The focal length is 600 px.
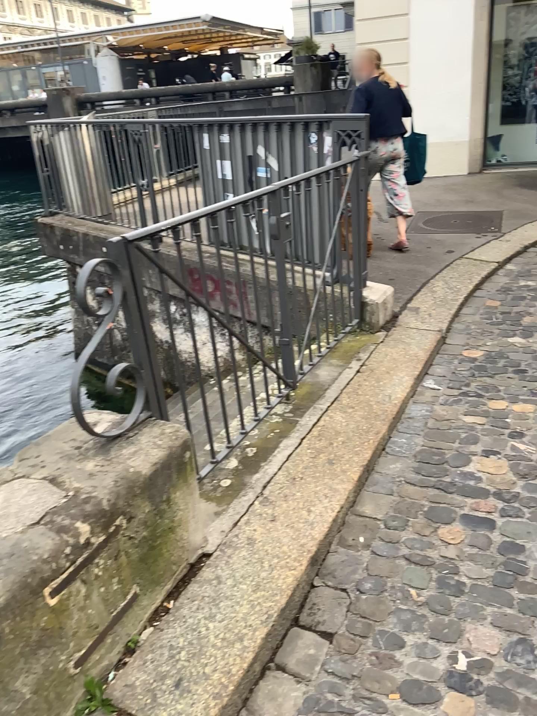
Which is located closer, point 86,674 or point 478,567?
point 86,674

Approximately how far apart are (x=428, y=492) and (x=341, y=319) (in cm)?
173

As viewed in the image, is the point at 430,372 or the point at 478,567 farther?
the point at 430,372

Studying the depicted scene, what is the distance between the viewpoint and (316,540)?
2021 mm

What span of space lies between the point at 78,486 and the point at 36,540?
8.2 inches

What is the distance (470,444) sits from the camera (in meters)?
2.54

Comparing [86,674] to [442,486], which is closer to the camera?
[86,674]

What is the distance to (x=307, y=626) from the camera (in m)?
1.77

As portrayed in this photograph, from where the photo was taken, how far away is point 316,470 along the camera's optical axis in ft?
7.82

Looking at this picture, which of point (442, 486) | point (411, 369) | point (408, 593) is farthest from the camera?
point (411, 369)

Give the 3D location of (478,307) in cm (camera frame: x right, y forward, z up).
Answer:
(140, 394, 28)

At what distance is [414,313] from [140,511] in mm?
2651

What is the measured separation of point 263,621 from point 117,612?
1.36 feet

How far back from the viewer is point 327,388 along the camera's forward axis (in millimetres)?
2938

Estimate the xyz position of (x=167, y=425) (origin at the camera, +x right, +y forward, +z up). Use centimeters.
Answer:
(-32, 191, -24)

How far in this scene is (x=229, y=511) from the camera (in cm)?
216

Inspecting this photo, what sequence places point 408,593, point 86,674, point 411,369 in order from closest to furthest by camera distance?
point 86,674, point 408,593, point 411,369

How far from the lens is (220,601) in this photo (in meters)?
1.80

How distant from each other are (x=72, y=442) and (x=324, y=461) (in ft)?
3.43

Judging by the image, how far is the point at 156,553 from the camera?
5.82 feet

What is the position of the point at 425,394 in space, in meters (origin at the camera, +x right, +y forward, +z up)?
(0.78, 2.96, -0.22)

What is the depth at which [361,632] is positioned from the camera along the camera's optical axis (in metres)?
1.74

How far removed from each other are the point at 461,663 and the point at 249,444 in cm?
123
